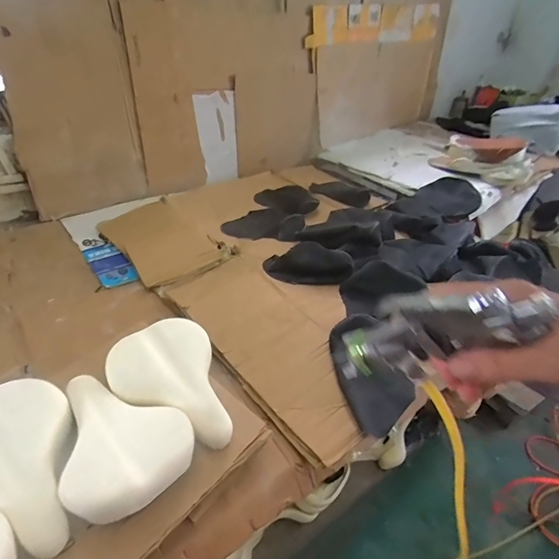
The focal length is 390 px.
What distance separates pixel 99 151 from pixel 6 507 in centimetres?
109.1

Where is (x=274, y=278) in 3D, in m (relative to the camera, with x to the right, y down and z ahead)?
(-0.013, -0.003, 1.048)

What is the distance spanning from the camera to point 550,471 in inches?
58.12

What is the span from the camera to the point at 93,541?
51.4 centimetres

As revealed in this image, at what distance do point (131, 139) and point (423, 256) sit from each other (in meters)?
1.039

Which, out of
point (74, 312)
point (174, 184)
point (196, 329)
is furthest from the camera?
point (174, 184)

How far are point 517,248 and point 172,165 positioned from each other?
121.0 cm

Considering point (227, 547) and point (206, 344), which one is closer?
point (227, 547)

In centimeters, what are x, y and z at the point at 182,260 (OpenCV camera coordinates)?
(-26.8, -5.4, 107.4)

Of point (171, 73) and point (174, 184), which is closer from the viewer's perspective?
point (171, 73)

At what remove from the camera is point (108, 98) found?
4.093 feet

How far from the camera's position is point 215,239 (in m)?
1.151

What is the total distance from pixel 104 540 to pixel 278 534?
75.4 cm

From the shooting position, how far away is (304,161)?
162.1 centimetres

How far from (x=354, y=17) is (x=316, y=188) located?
68.9 cm

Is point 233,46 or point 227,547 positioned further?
point 233,46

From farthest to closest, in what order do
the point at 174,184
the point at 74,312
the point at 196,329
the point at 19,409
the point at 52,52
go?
1. the point at 174,184
2. the point at 52,52
3. the point at 74,312
4. the point at 196,329
5. the point at 19,409

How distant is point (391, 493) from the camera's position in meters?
1.365

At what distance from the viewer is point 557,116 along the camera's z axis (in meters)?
1.659

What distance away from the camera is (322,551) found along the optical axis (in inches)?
44.53

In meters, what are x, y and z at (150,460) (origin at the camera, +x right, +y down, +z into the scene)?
(-0.182, 0.254, 0.544)

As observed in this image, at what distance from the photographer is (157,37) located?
1279 millimetres

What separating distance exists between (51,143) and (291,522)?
53.54 inches
